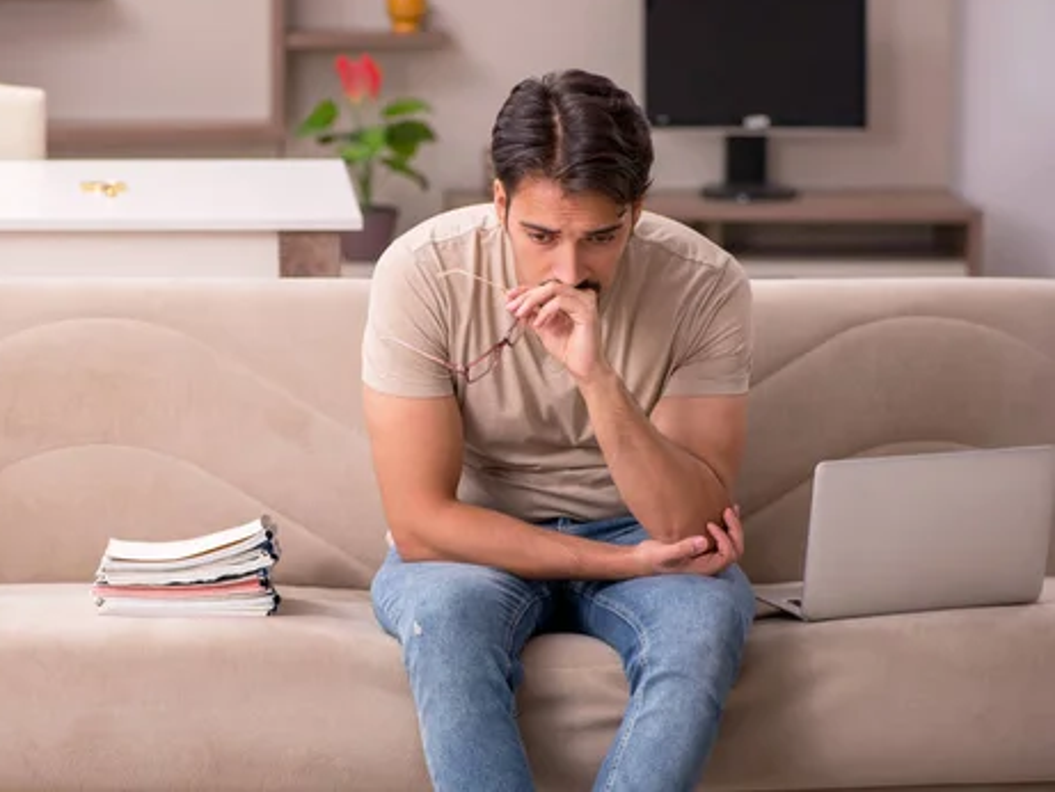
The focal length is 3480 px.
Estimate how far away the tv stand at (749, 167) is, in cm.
1040.8
